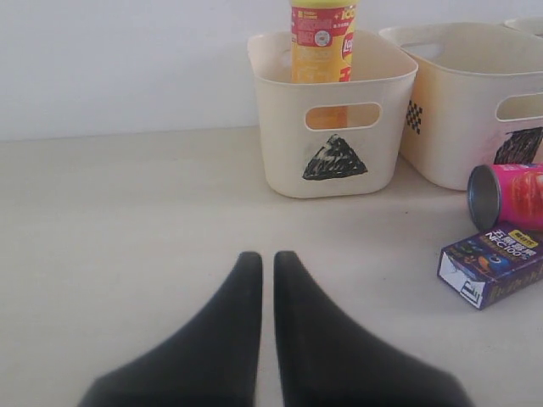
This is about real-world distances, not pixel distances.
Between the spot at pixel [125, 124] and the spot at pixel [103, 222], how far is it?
0.245 m

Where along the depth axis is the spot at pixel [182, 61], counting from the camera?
0.618 m

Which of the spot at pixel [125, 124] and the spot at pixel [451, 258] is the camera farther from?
the spot at pixel [125, 124]

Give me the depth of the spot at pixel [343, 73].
0.445 m

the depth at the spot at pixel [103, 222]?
0.465 m

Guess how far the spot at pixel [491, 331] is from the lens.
0.334 m

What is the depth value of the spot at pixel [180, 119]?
0.667 m

